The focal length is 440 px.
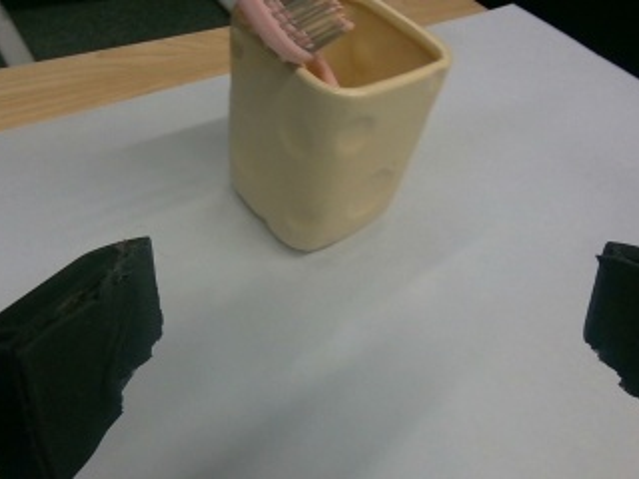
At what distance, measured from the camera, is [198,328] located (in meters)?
0.213

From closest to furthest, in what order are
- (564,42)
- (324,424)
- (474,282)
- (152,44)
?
(324,424) → (474,282) → (152,44) → (564,42)

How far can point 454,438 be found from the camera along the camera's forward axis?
7.90 inches

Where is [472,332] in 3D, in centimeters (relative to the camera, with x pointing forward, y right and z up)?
(23.7, 8.5, -5.1)

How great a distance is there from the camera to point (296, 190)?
0.688ft

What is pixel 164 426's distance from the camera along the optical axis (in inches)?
7.24

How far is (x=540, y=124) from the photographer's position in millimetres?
379

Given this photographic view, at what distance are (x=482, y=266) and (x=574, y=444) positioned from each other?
0.106 meters

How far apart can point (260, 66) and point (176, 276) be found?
0.374 ft

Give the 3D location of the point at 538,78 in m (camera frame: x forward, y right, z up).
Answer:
(0.429, 0.221, 0.162)

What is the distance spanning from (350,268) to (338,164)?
78 millimetres

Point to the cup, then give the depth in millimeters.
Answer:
(332, 150), 184 millimeters

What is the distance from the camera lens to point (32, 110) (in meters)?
0.313

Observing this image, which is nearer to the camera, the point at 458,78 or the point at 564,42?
the point at 458,78

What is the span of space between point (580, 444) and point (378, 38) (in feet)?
0.753

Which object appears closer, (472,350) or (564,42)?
(472,350)

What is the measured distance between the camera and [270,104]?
191 mm

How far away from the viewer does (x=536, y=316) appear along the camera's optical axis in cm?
25.1
